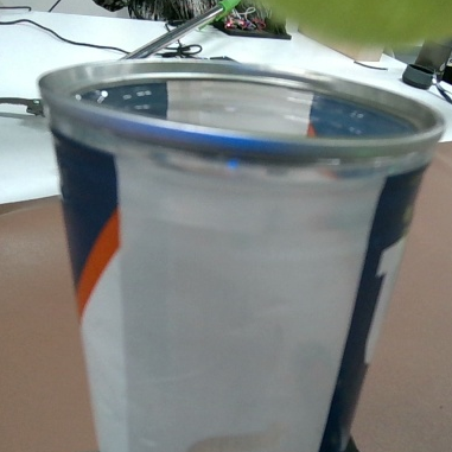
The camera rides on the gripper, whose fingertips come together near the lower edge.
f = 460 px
distance from fingertips to the yellow-green tennis ball near (364, 14) (inches) = 5.6
